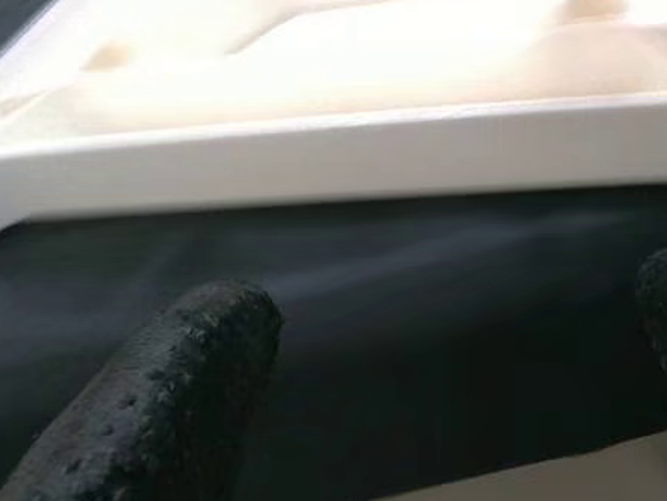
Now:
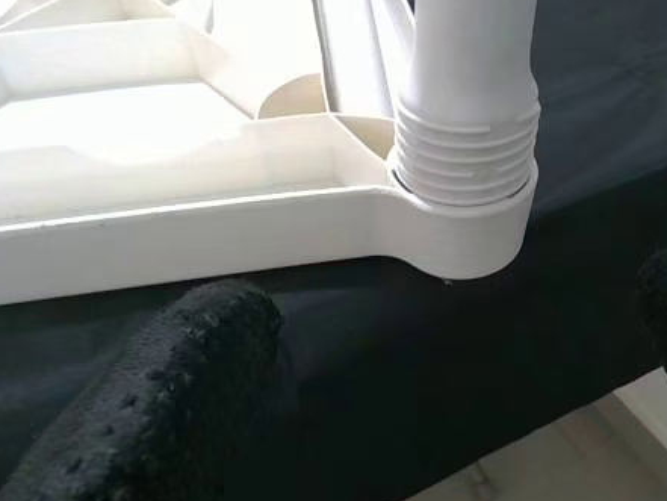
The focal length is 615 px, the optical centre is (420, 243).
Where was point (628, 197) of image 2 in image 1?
out of view
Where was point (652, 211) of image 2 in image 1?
out of view
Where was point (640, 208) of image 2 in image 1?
out of view
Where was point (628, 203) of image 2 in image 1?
out of view
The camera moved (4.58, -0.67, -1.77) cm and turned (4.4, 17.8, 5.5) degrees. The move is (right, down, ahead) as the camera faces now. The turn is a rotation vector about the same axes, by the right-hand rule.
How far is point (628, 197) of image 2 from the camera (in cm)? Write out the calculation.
Same point in image 1: out of view, so can't triangulate
Estimated depth: about 27.4 cm
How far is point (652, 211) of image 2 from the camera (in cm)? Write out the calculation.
Same point in image 1: out of view, so can't triangulate
Estimated depth: about 28.5 cm
